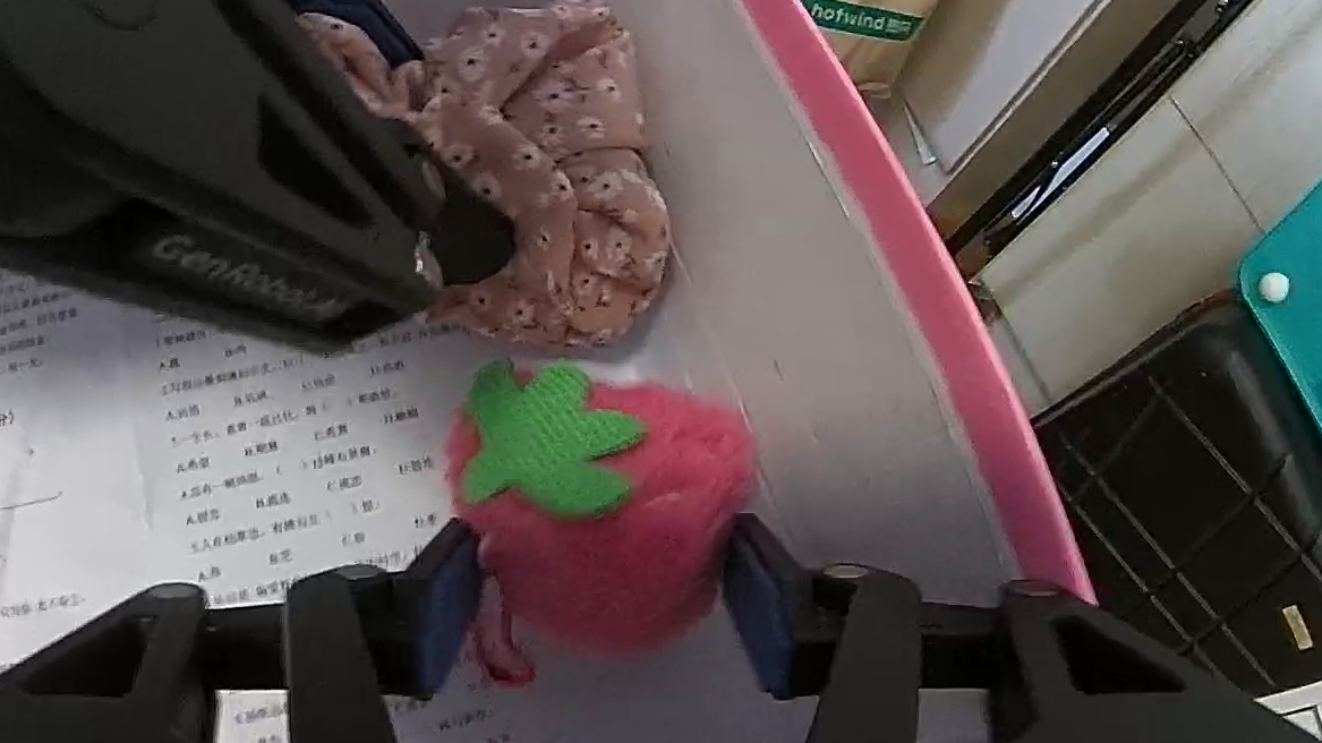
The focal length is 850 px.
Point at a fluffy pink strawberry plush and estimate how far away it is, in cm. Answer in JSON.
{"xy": [597, 495], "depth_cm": 12.3}
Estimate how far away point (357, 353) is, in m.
0.204
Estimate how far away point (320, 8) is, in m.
0.140
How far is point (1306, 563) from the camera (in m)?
0.493
